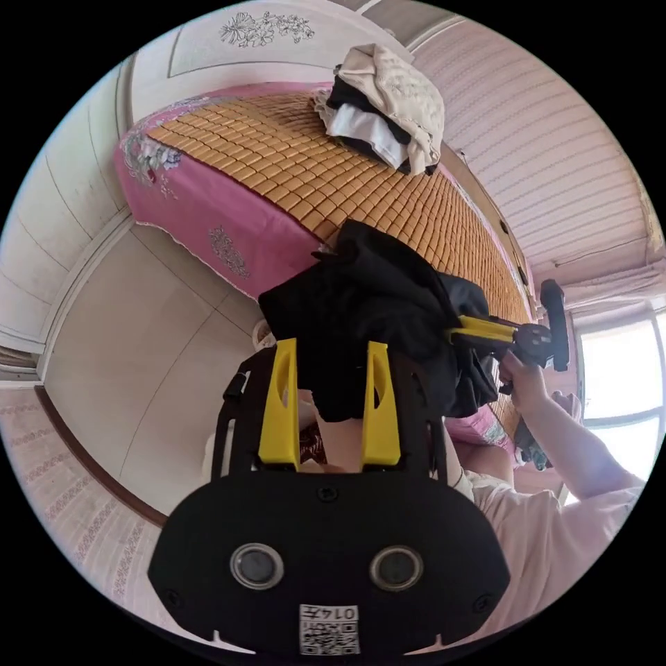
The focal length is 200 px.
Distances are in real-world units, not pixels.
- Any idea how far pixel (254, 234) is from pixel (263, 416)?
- 0.292m
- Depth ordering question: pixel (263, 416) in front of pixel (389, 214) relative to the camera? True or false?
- true
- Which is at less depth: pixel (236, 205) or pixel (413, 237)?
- pixel (236, 205)
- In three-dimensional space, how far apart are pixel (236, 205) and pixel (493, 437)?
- 0.930m
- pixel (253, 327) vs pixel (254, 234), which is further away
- pixel (253, 327)
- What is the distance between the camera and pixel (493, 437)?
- 0.490m
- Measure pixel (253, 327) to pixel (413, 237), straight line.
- 0.604m
